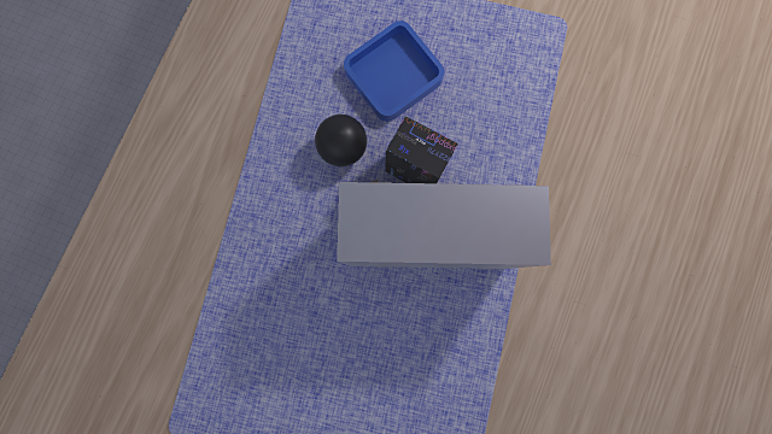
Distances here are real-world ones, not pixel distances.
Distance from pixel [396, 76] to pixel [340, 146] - 14.0 centimetres
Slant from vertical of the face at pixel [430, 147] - 90 degrees
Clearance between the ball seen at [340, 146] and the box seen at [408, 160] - 3.1 centimetres
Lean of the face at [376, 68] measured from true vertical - 90 degrees
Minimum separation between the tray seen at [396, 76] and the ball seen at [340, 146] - 3.0 centimetres
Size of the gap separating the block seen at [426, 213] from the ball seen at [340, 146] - 4.8 centimetres
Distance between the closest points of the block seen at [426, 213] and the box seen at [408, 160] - 1.8 centimetres
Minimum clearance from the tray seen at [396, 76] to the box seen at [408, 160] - 3.2 centimetres
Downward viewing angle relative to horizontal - 82 degrees
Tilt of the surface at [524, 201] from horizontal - 0 degrees
